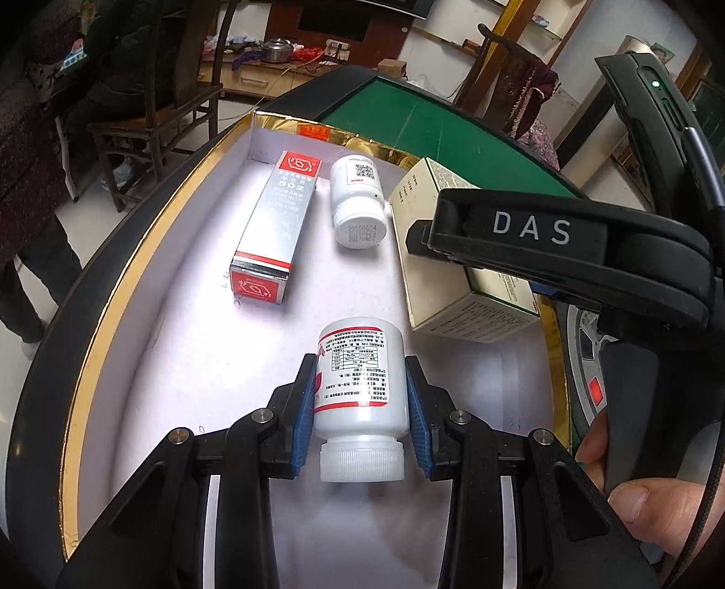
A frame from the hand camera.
Report the depth value at the gold-rimmed box located at (133, 283). (Unit: centimeters) Format: JSON

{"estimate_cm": 8.8}

What's the length of the vector from the gold-rimmed box located at (133, 283) to the spot at (357, 334)? (Unit: centimeters) Format: JSON

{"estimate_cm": 9.6}

How far off is the spot at (425, 533) from whoever took this picture? (Unit: centimeters) Format: JSON

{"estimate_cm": 10.3}

Could you estimate how far the spot at (486, 318) is from the camera? (Unit: centimeters) Format: JSON

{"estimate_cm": 12.8}

